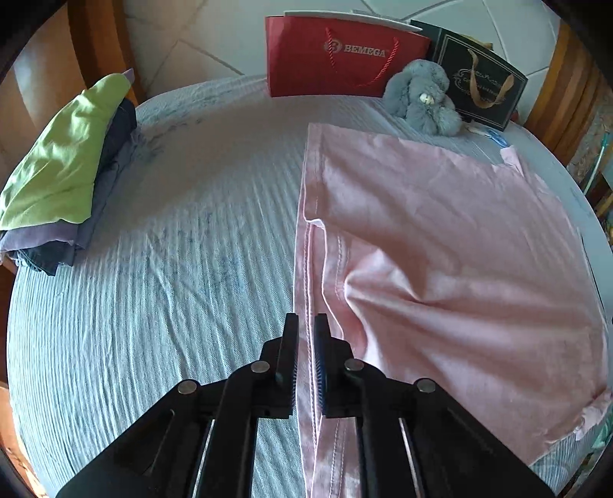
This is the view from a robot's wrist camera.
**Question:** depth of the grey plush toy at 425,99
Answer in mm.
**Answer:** 248 mm.

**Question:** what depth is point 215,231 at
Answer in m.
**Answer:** 0.186 m.

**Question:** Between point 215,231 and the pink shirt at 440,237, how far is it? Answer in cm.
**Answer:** 19.6 cm.

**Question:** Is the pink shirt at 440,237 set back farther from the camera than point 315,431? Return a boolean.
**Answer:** True

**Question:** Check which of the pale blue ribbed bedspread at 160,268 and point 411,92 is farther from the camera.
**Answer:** Point 411,92.

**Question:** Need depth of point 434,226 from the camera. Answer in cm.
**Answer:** 19.1 cm.

